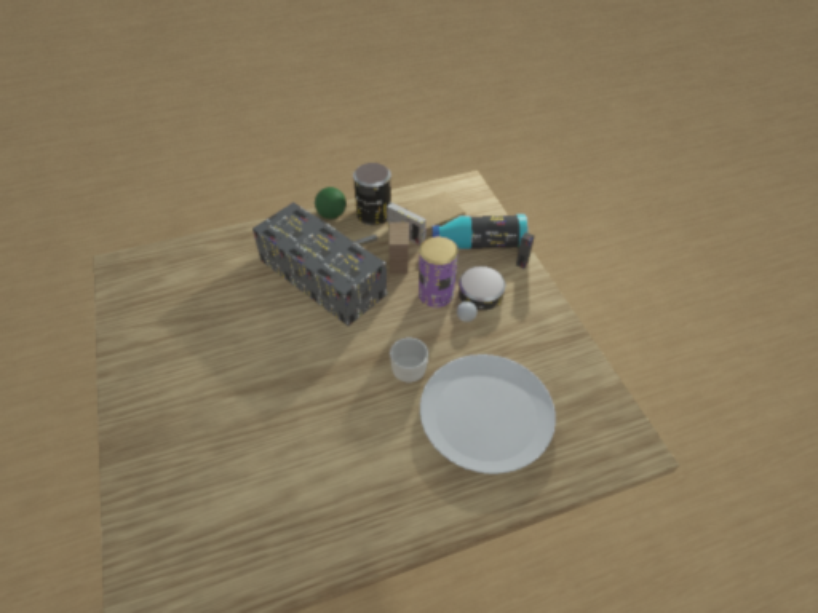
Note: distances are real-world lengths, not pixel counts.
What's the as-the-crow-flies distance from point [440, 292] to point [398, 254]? about 0.11 m
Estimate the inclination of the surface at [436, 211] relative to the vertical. about 90 deg
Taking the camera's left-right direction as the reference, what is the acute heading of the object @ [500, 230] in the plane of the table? about 2 deg
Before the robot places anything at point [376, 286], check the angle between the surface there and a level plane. about 90 deg
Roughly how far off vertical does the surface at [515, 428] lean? about 90 deg
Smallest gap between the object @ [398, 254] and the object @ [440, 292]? about 0.04 m
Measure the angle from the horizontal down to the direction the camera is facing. about 50 deg
